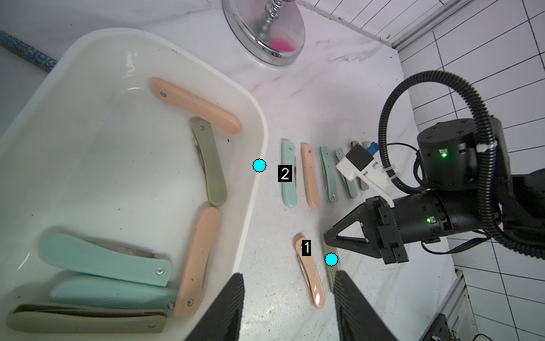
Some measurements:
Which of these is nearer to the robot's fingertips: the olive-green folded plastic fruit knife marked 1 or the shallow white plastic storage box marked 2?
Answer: shallow white plastic storage box
